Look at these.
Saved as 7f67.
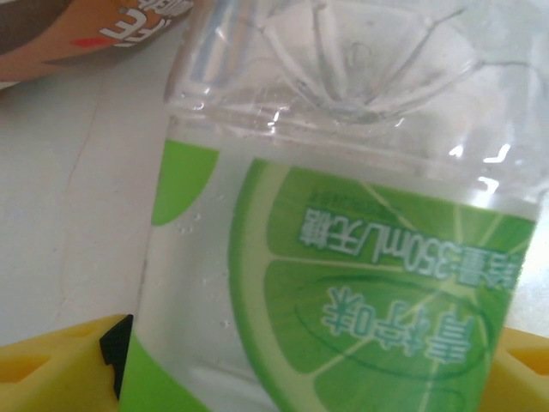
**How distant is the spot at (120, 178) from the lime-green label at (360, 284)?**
3.3 inches.

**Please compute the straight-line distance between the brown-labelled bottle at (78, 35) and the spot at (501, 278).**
3.7 inches.

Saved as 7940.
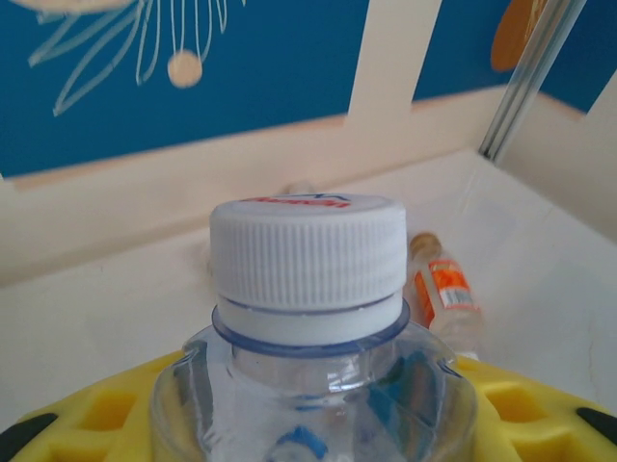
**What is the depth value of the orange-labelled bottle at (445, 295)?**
15.9 inches.

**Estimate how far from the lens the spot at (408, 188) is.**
25.6 inches.

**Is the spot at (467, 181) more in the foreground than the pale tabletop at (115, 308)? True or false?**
False.

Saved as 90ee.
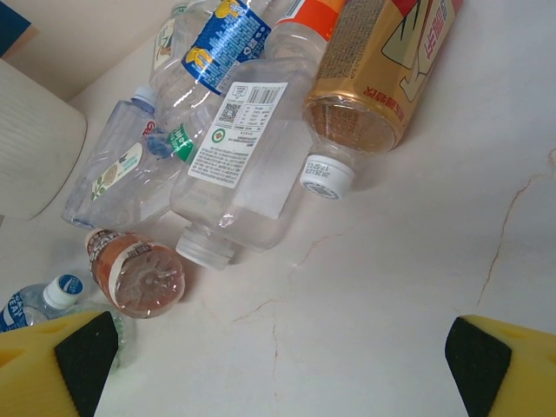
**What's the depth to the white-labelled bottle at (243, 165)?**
9.0 inches.

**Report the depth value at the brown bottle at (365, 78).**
7.4 inches.

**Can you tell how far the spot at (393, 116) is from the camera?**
7.5 inches.

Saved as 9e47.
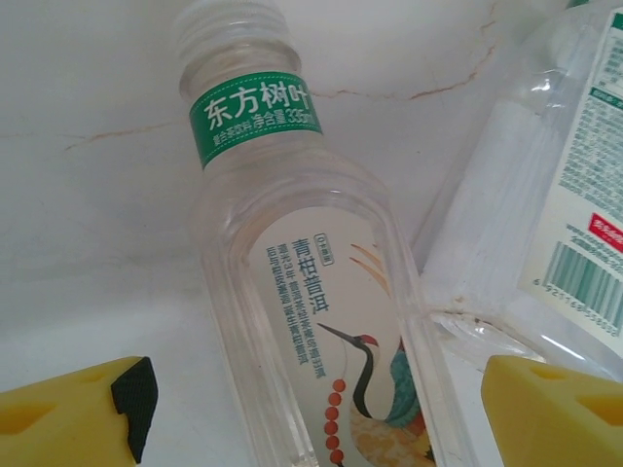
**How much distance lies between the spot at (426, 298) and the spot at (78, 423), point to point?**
5.1 inches.

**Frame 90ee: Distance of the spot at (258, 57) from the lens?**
12.5 inches.

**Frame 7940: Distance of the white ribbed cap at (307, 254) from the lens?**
2.8 inches.

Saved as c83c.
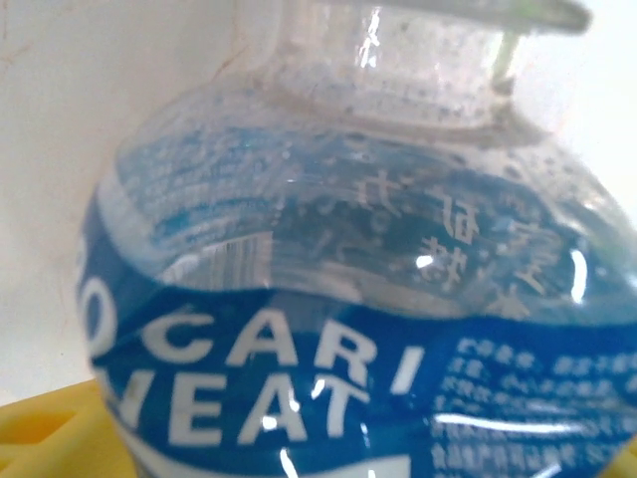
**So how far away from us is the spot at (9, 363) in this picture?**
5.6 inches.

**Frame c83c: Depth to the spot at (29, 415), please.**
2.7 inches.

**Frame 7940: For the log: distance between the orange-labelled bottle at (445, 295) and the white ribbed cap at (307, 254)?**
14.6 inches.

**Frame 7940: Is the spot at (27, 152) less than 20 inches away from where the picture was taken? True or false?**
True.

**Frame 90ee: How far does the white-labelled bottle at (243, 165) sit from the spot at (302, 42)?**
3.8 inches.

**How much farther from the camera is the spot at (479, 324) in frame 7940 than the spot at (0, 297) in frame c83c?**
10.6 inches.

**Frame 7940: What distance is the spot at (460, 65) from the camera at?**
23.8 inches.

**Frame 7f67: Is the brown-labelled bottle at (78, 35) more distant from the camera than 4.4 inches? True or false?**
False.

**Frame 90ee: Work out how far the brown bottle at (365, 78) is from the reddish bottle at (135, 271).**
7.9 inches.

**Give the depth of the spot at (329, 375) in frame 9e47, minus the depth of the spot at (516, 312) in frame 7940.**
-15.3 inches.

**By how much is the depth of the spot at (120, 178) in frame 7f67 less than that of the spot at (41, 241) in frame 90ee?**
16.2 inches.

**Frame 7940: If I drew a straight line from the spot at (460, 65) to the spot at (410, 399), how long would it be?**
25.7 inches.

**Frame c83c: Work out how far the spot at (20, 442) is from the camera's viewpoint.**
2.5 inches.

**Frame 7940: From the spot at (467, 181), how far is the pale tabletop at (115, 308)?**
23.5 inches.

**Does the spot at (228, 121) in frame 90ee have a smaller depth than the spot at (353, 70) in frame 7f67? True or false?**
False.

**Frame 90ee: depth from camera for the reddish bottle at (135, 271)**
9.7 inches.

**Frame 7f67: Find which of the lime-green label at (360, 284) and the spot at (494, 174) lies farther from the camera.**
The spot at (494, 174).

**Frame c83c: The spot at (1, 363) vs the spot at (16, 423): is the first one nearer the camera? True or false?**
False.

